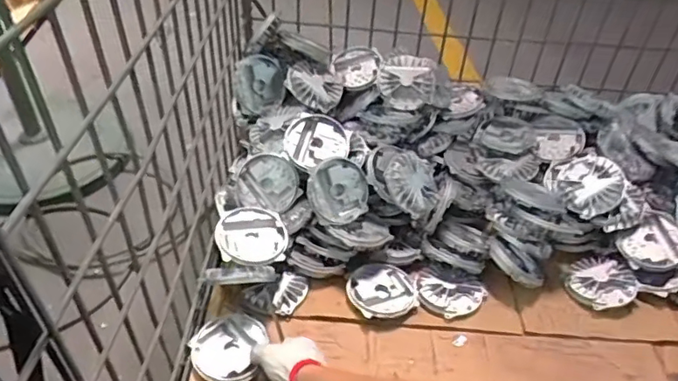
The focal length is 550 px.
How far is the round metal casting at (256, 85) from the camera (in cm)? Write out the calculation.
Opposite edges: (258, 53), (257, 116)
Physical size: about 11.7 cm
Size in the image = sqrt((258 - 257)^2 + (116 - 53)^2) = 63 px
Depth = focal length * physical size / size in the image = 550 * 11.7 / 63 = 102.1 cm
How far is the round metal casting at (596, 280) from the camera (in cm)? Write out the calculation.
Opposite edges: (563, 283), (638, 283)
Physical size: about 12.2 cm
Size in the image = 638 - 563 = 75 px
Depth = focal length * physical size / size in the image = 550 * 12.2 / 75 = 89.5 cm
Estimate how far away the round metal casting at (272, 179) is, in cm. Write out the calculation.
Opposite edges: (235, 183), (300, 183)
Physical size: about 11.1 cm
Size in the image = 300 - 235 = 65 px
Depth = focal length * physical size / size in the image = 550 * 11.1 / 65 = 93.9 cm
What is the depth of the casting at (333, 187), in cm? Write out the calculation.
Opposite edges: (337, 157), (337, 225)
Physical size: about 11.2 cm
Size in the image = 225 - 157 = 68 px
Depth = focal length * physical size / size in the image = 550 * 11.2 / 68 = 90.6 cm
